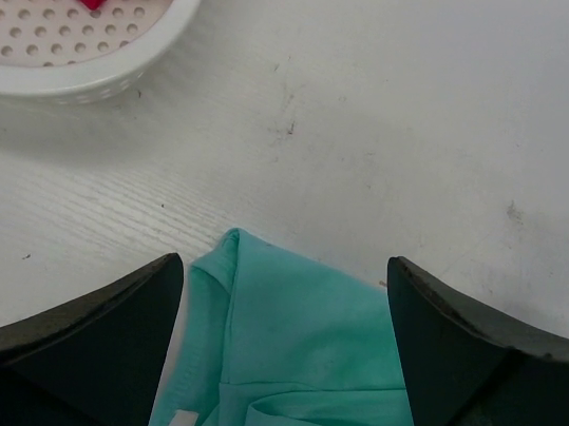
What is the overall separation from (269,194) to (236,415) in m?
0.134

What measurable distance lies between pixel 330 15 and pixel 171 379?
0.263 m

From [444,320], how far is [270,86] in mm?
221

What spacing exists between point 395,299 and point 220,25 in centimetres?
21.8

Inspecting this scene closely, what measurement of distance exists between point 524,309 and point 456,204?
3.95 inches

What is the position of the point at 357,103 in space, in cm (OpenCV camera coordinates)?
(5.2, -7.8, 29.4)

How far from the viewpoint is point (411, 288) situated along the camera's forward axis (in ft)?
0.382

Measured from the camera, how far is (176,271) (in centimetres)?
14.5

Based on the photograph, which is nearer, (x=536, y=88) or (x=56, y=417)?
(x=56, y=417)

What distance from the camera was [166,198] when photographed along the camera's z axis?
0.250 metres

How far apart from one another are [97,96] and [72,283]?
10.3cm

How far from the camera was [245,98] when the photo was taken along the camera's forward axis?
27.1 cm

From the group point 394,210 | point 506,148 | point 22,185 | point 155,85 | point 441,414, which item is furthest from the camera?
point 506,148

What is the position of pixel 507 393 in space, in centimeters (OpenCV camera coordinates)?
(3.5, 2.8, 6.2)

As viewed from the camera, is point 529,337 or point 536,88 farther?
point 536,88

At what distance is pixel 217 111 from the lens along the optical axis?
0.871 ft

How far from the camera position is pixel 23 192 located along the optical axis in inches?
9.03

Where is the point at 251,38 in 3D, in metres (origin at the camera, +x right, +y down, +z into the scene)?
(-0.022, -0.116, 0.277)

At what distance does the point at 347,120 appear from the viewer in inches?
11.44

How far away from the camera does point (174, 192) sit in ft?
0.827

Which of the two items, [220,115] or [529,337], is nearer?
[529,337]

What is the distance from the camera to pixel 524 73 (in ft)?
1.127

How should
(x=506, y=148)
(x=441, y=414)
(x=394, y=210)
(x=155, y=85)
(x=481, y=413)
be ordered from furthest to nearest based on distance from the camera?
(x=506, y=148) > (x=394, y=210) > (x=155, y=85) > (x=441, y=414) > (x=481, y=413)
